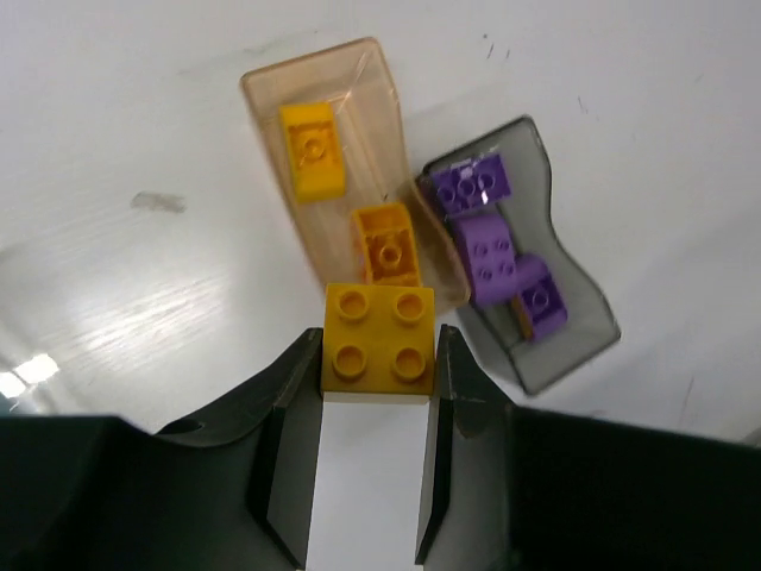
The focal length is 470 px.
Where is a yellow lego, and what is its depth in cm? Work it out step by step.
Location: (310, 131)
Edges: (305, 105), (324, 199)
Span in pixels = √((324 - 305)² + (199 - 105)²) = 96 px
Physical span ≈ 5.9 cm
Distance = focal length × physical span / span in pixels = 470 × 5.9 / 96 = 28.9 cm
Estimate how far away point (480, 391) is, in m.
0.093
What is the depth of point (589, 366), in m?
0.378
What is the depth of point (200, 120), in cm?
29.4
